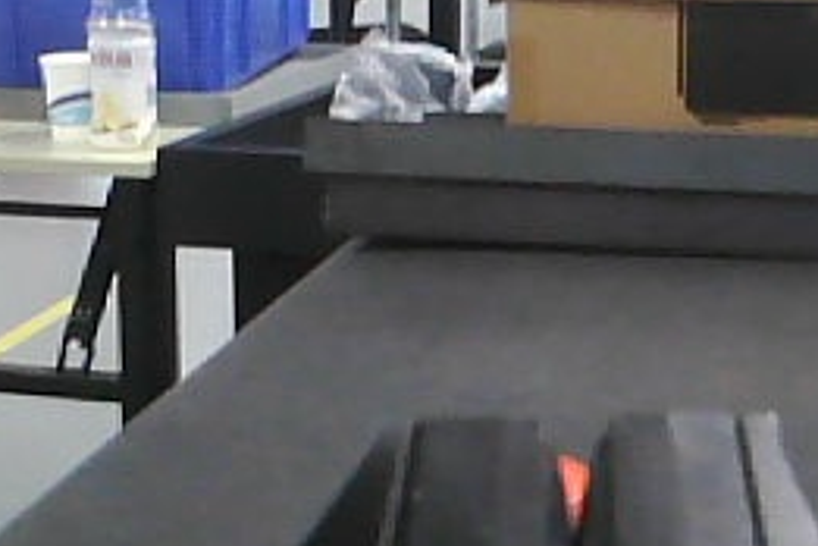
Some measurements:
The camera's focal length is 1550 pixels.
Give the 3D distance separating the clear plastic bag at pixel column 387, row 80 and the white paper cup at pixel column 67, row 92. 30.9cm
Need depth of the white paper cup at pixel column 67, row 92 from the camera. 151.1cm
